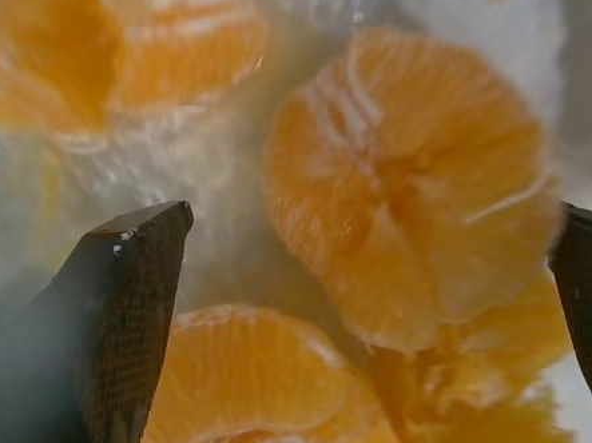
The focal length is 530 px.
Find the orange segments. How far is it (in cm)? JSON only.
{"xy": [409, 184], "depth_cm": 9.6}
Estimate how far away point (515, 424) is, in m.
0.103
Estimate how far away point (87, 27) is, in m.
0.103
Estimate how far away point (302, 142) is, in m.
0.101
